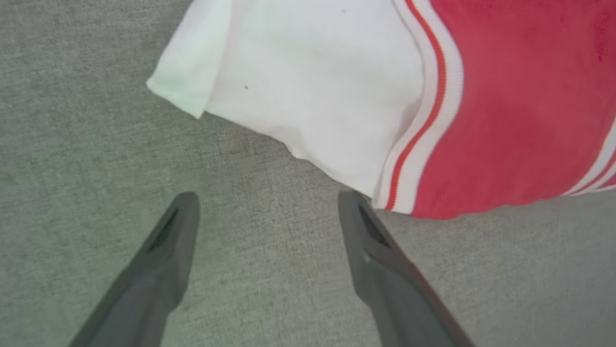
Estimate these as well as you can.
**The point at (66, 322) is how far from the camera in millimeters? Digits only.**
133

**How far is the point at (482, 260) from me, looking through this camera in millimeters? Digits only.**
199

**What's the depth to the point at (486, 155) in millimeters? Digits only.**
186

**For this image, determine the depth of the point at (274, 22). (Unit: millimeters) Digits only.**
139

